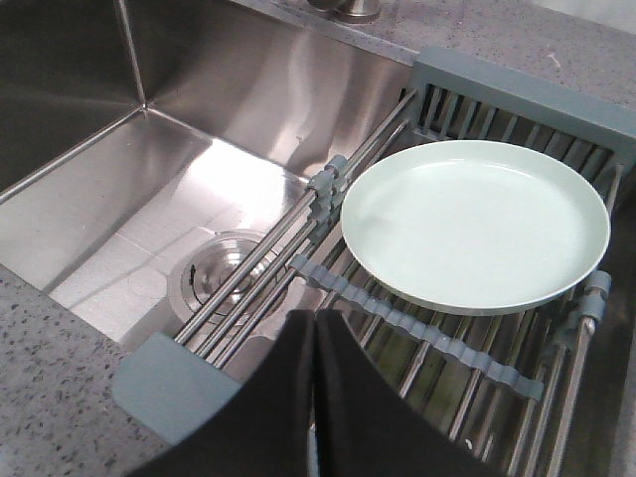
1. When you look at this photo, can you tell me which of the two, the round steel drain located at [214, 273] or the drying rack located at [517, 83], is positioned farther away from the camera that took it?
The farther one is the round steel drain.
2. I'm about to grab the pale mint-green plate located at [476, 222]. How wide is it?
Close to 16.6 centimeters.
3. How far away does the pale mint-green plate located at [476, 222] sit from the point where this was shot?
I'd estimate 35.6 centimeters.
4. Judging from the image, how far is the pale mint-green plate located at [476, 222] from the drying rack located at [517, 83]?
Around 11.8 centimeters, point to point.
